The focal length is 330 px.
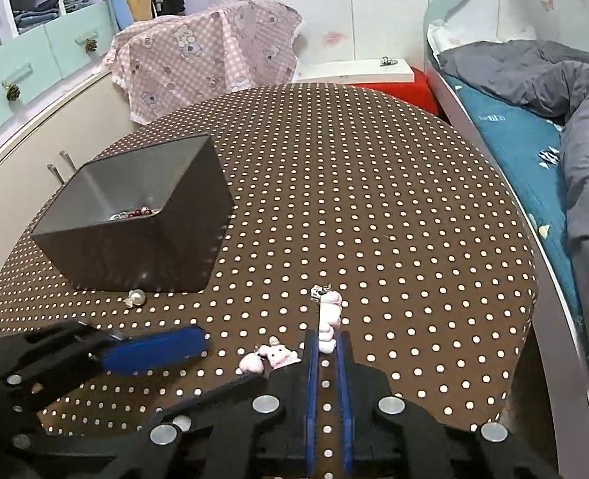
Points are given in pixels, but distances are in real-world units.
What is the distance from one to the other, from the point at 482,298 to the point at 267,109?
344 mm

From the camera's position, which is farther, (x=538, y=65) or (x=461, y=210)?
(x=538, y=65)

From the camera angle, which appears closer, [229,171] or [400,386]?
[400,386]

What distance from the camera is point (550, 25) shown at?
1095 mm

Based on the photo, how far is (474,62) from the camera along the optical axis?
1.06 m

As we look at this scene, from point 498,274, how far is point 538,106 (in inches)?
41.93

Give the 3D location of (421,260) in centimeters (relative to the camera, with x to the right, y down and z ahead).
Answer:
(8.0, 1.3, 19.8)

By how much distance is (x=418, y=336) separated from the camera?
162 mm

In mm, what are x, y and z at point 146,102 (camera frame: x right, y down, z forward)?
(-579, -532, 1114)

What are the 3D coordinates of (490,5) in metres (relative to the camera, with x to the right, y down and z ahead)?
(0.961, -1.237, 1.155)

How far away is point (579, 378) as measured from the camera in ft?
1.14

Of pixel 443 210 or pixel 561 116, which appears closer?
pixel 443 210

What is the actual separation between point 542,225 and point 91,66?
1495mm

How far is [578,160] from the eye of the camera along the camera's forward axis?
1.571ft

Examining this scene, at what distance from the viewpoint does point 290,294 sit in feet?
0.65

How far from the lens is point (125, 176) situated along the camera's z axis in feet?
0.87

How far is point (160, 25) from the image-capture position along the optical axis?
1.00 metres

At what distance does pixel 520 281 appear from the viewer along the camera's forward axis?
170mm

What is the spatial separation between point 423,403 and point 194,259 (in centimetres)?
15.7

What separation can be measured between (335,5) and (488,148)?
1144mm

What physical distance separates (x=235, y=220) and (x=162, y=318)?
0.315ft

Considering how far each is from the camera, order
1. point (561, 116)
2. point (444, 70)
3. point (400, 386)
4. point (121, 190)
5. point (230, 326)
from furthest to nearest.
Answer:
1. point (444, 70)
2. point (561, 116)
3. point (121, 190)
4. point (230, 326)
5. point (400, 386)

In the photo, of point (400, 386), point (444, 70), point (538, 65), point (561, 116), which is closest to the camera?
point (400, 386)
